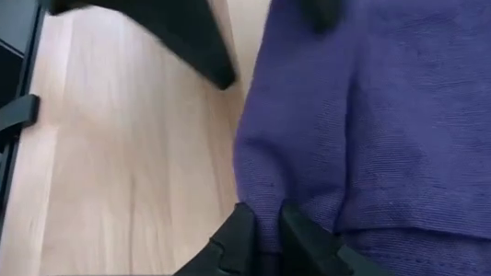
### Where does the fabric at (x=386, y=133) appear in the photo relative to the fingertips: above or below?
above

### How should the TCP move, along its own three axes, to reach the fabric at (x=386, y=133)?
4.4 centimetres to the right, 2.6 centimetres up, 1.4 centimetres forward

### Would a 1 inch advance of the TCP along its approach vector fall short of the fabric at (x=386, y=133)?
no

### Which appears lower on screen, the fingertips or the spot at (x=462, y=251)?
the spot at (x=462, y=251)

